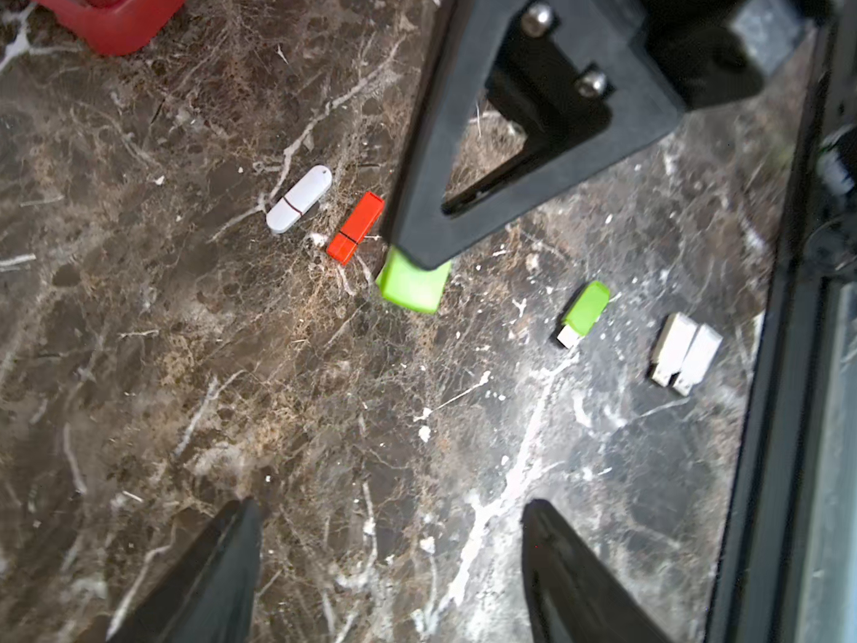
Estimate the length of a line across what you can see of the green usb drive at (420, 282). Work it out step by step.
Actual span ≈ 1.9 cm
Edge pixels: (382, 270), (443, 290)
Span in the image = √((443 - 382)² + (290 - 270)²) = 64 px
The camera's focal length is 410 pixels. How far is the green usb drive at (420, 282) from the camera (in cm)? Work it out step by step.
Distance from the camera = focal length × actual span / span in the image = 410 × 1.9 / 64 = 12.2 cm
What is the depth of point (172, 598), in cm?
6.6
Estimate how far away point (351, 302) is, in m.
0.296
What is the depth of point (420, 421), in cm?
28.2
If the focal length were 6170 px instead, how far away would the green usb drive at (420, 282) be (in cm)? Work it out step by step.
Distance from the camera = focal length × actual span / span in the image = 6170 × 1.9 / 64 = 183.2 cm
